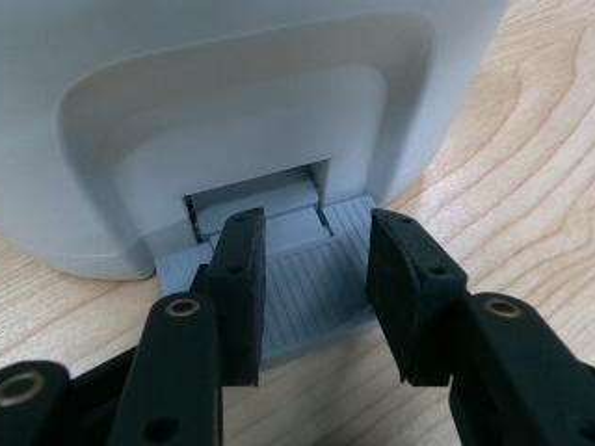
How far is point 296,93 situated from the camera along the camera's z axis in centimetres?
8.1

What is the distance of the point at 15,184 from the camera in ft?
0.243

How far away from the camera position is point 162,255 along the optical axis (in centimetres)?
10.8

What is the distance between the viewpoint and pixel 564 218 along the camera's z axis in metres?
0.140

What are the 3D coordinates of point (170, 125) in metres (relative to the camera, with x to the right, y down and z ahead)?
(-0.024, -0.019, 0.076)

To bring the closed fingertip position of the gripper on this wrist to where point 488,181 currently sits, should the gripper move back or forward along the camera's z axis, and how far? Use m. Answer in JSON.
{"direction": "forward", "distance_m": 0.036}

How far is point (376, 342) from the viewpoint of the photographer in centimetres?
10.4

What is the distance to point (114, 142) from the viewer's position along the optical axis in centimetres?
7.3

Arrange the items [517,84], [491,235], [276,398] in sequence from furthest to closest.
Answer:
[517,84], [491,235], [276,398]

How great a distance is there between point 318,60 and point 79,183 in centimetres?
5.1

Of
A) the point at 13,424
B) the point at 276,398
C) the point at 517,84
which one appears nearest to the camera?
the point at 13,424

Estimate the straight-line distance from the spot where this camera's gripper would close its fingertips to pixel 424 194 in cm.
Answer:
5.3

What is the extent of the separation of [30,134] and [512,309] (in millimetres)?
85

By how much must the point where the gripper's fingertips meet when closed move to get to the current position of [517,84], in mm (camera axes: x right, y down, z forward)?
(92, -68, 69)

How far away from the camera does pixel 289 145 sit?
9.7 centimetres

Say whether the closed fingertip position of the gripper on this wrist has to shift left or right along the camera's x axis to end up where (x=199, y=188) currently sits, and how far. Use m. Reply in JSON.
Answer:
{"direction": "left", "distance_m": 0.029}

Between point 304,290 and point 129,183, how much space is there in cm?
4.8

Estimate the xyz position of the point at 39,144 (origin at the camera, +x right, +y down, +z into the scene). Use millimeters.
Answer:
(-44, -13, 66)

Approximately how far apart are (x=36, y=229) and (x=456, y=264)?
0.091 metres

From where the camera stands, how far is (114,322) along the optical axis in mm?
114

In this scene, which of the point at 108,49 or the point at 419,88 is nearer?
the point at 108,49

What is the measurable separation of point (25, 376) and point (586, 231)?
0.520ft

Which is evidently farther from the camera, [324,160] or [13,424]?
[324,160]

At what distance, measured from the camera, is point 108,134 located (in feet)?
0.233

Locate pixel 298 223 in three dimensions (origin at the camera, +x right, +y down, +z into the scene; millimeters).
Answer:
(0, 0, 111)

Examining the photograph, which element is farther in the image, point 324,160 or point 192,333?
point 324,160
